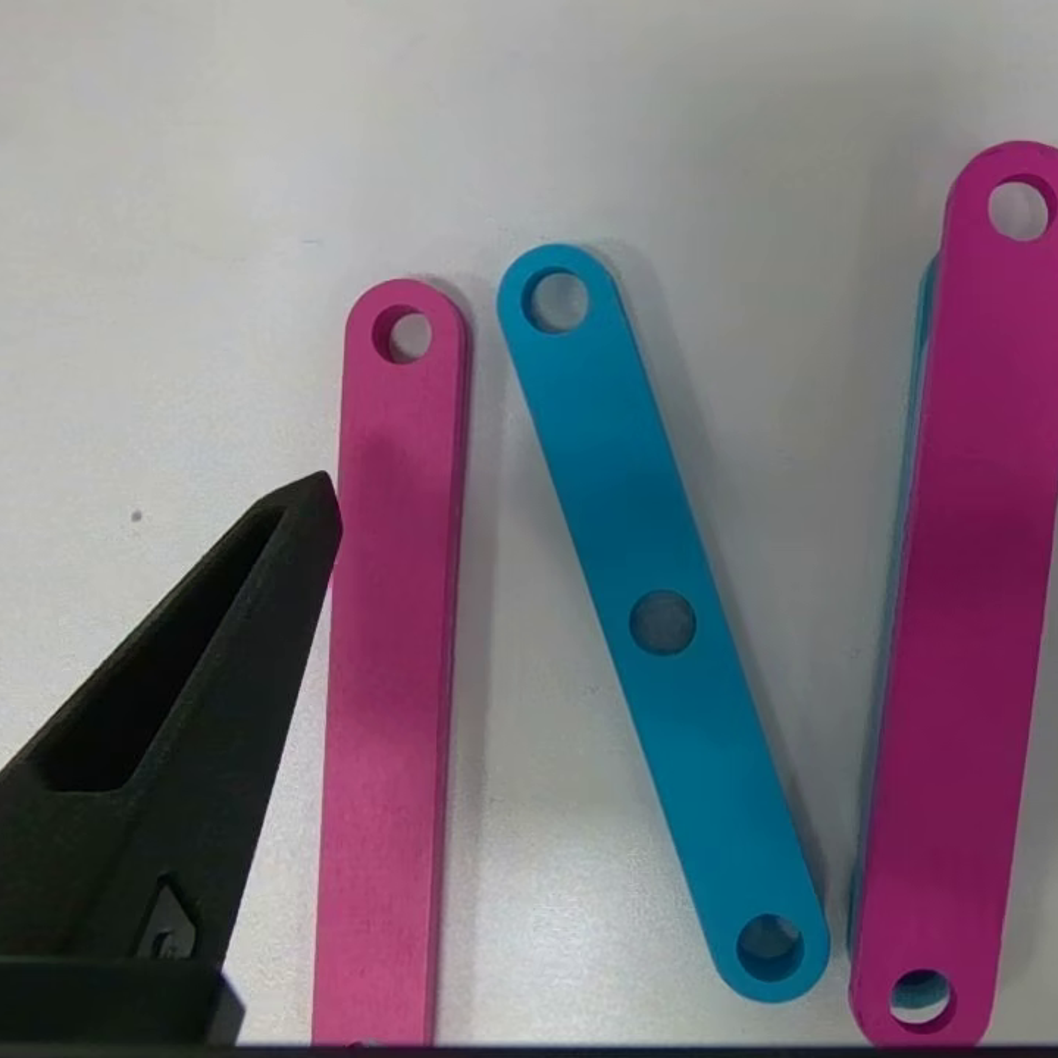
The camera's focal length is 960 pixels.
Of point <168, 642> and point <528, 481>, point <528, 481> is lower.
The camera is fifteen centimetres above the tabletop.
